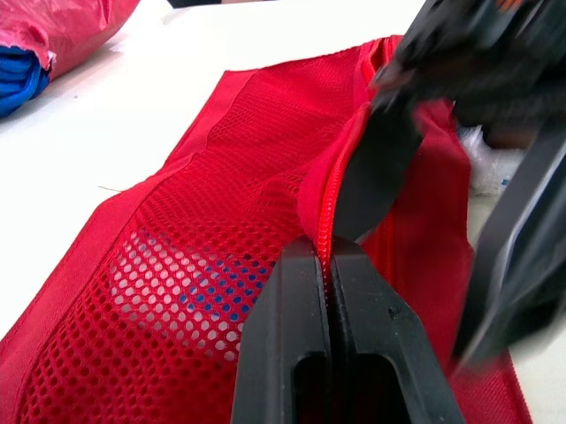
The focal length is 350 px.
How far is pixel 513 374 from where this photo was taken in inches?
4.23

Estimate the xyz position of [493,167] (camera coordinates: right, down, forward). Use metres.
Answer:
(0.097, -0.022, 0.161)

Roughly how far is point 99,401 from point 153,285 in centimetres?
3.7

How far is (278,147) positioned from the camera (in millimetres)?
199

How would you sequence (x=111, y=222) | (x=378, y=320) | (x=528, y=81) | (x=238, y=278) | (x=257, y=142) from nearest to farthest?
(x=378, y=320) → (x=528, y=81) → (x=238, y=278) → (x=111, y=222) → (x=257, y=142)

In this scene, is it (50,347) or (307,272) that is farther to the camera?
(50,347)

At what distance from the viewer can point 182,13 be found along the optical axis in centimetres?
53.8

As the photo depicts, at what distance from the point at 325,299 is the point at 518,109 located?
7.5 centimetres

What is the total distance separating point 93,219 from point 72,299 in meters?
0.058

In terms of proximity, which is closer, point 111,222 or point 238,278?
point 238,278

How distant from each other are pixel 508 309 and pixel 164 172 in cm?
17.3

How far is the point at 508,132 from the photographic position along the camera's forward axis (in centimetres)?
10.8

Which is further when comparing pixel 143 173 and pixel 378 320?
pixel 143 173

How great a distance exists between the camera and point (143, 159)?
0.727ft

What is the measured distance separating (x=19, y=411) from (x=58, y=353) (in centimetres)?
1.7

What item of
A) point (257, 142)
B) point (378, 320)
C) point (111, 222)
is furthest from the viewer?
point (257, 142)

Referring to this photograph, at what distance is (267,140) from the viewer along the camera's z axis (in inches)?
8.29

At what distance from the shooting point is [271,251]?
12.0cm

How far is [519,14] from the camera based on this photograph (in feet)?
0.270

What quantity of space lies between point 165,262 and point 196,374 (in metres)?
0.045

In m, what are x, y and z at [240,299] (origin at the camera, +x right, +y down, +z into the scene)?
(-0.014, 0.027, 0.109)

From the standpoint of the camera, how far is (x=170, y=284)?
122 mm

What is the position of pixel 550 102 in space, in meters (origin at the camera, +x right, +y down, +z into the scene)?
(0.067, -0.028, 0.087)
